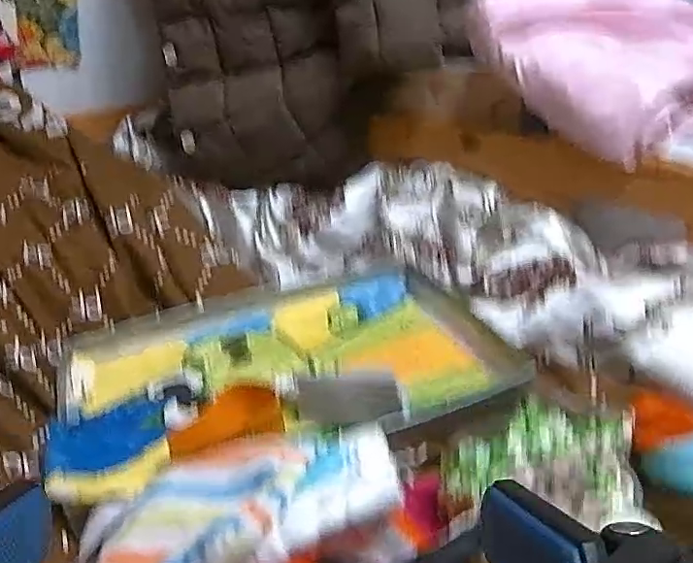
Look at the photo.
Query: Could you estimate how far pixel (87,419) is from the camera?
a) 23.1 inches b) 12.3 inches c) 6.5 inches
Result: a)
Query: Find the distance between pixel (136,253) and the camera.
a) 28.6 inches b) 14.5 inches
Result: a)
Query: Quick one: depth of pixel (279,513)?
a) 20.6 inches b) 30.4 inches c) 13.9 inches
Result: c)
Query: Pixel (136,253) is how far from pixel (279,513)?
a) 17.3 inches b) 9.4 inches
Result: a)
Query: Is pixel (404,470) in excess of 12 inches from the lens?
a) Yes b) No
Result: a)
